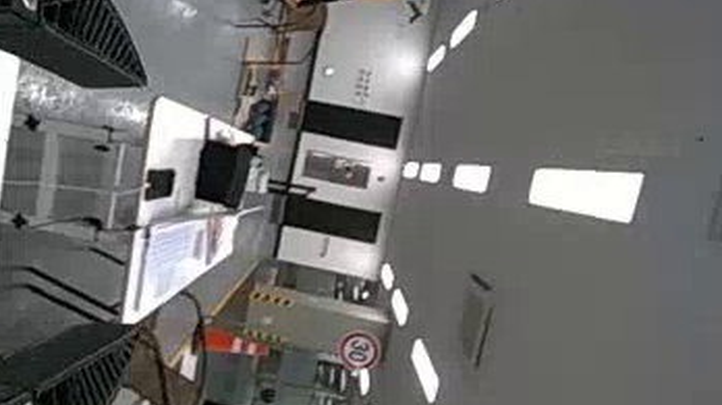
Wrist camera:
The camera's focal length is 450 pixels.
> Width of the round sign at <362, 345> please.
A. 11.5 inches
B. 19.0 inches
B.
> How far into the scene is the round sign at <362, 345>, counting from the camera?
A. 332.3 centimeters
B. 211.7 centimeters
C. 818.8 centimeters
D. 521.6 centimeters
D.
